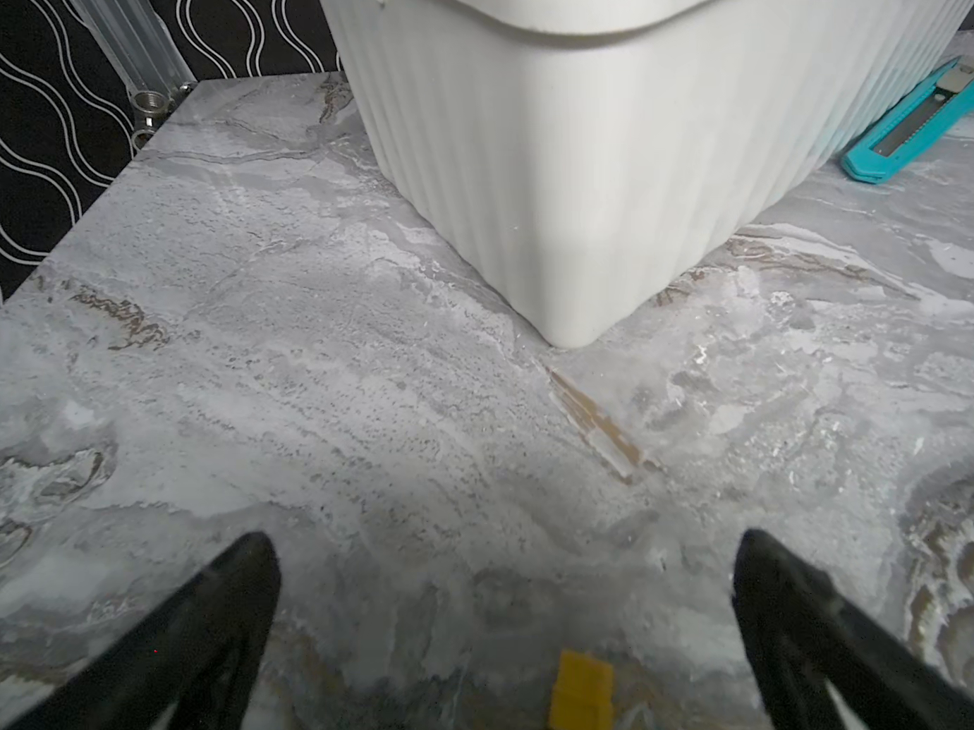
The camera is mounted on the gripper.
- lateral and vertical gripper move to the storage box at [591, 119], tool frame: right 1 inch and up 3 inches
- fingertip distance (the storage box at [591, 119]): 4 inches
